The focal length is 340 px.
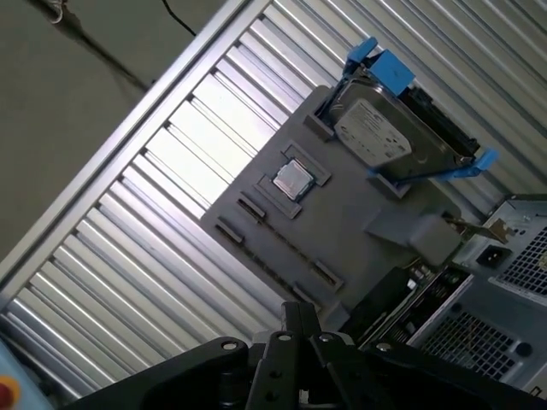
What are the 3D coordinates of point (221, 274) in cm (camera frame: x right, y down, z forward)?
(-5.9, 7.3, 37.8)

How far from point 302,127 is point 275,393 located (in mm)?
317

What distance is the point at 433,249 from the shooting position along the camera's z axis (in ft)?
0.777

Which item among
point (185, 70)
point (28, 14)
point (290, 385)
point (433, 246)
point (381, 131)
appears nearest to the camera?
point (290, 385)

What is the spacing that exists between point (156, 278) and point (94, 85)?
3.209ft

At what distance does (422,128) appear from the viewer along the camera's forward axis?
226 millimetres

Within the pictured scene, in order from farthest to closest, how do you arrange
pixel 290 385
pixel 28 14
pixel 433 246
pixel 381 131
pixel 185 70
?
pixel 28 14 → pixel 185 70 → pixel 381 131 → pixel 433 246 → pixel 290 385

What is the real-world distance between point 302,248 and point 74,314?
0.875 ft

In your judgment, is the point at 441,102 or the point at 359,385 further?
the point at 441,102

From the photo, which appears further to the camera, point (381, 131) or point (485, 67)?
point (485, 67)

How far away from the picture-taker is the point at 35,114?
1.095 metres

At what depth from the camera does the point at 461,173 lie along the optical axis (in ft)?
0.778

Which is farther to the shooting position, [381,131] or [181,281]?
[181,281]

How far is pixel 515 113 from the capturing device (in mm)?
378

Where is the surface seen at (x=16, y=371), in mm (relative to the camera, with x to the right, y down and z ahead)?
(-262, 165, 340)

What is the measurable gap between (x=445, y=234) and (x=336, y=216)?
5.69 inches

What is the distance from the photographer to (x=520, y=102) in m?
0.377

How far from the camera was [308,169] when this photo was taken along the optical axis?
1.180 feet

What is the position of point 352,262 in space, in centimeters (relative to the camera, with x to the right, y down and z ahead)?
(8.6, 5.9, 37.3)

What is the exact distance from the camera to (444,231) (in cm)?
23.6

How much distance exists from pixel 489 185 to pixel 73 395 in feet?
1.739

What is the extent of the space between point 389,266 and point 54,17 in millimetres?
519

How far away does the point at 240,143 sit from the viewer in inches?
14.72
